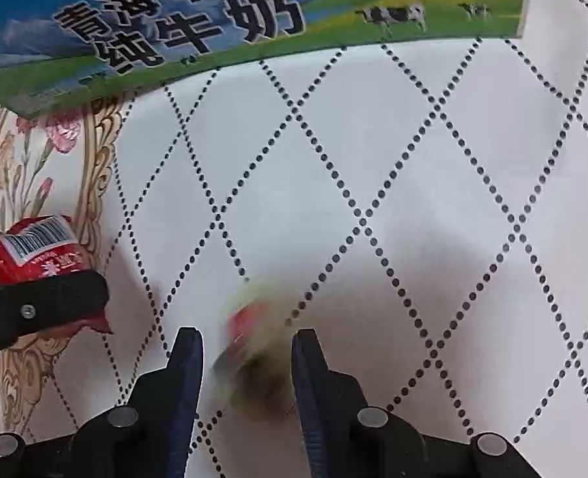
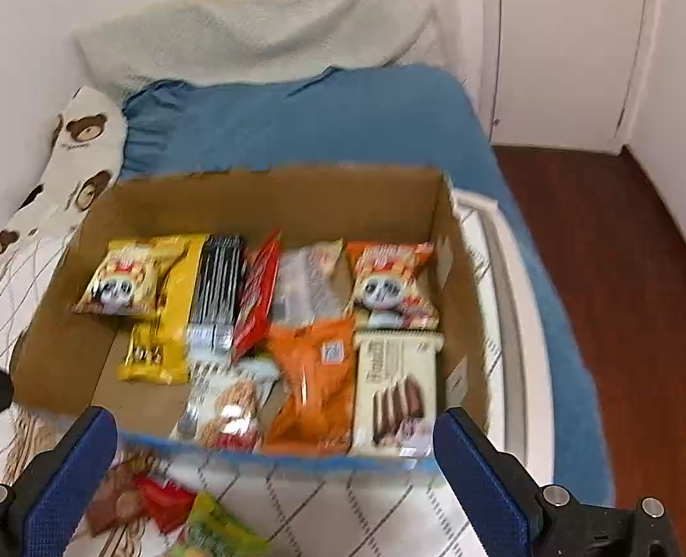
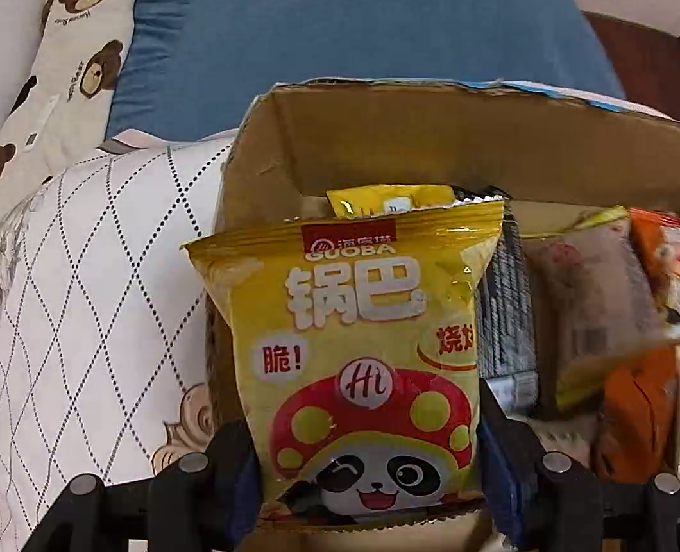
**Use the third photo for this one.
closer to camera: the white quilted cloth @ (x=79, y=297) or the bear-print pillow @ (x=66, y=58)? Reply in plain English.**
The white quilted cloth, I think.

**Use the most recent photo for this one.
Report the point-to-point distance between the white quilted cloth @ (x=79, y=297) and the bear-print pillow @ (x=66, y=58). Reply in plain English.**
Roughly 856 mm.

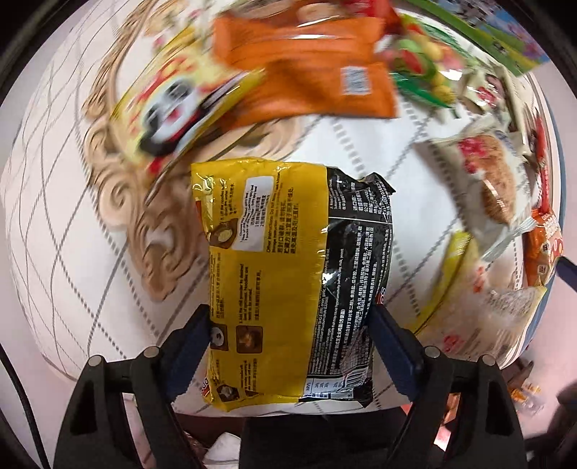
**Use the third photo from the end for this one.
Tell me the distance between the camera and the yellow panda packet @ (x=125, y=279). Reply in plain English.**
It's about 327 mm away.

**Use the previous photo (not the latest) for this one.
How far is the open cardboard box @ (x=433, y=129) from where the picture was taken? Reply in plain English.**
The depth is 176 mm.

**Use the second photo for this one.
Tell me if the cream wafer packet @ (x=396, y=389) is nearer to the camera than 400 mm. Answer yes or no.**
Yes

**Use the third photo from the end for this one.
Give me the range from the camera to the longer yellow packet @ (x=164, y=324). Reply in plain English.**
I'd say 348 mm.

